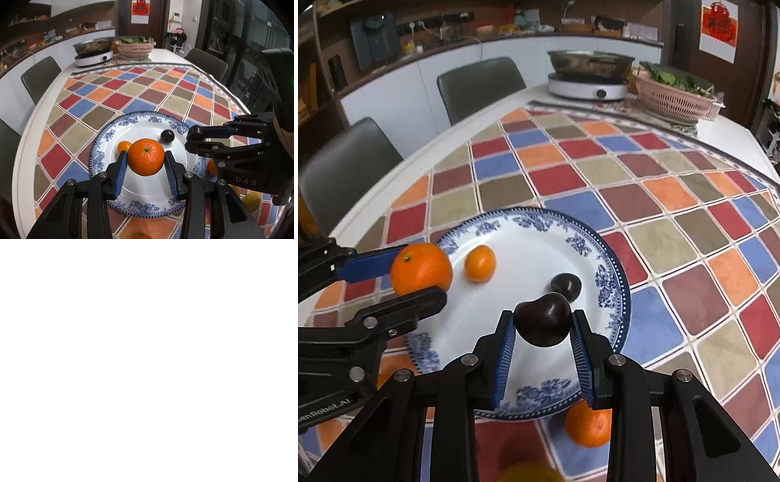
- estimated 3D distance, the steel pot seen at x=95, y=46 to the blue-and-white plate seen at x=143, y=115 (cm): 50.8
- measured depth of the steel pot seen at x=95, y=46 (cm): 44.5
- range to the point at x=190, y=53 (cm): 70.3
